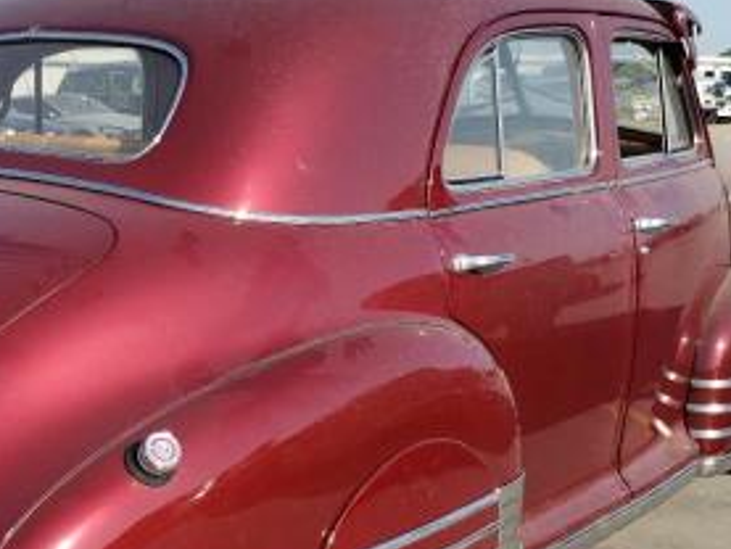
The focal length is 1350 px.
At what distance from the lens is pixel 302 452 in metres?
2.52

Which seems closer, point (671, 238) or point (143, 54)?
point (143, 54)

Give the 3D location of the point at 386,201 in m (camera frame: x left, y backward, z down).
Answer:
(-0.04, -3.10, -0.16)

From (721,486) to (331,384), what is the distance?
125 inches

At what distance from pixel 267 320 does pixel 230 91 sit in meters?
0.61

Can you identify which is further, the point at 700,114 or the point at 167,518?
the point at 700,114

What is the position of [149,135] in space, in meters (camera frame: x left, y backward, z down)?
(0.49, -3.06, -0.31)

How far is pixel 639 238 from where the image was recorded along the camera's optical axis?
3984mm

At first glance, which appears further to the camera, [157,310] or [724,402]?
[724,402]

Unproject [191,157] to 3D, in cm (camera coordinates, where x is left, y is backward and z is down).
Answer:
(38, -295, -26)

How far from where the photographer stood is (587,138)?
397 centimetres

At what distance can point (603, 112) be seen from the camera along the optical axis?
13.2ft

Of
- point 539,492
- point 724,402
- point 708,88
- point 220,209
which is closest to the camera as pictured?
point 220,209

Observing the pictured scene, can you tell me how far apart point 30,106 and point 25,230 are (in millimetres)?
768

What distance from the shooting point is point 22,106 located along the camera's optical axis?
346cm

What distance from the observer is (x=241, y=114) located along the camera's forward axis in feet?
9.86

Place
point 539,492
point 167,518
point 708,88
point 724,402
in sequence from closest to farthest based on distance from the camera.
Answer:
point 167,518
point 539,492
point 724,402
point 708,88

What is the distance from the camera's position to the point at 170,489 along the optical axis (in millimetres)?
2321

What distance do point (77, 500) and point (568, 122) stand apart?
2.15m

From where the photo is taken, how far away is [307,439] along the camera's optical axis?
253 cm

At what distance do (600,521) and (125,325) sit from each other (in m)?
1.71

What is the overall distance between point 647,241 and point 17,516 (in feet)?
7.61

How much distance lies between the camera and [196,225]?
2.82 metres
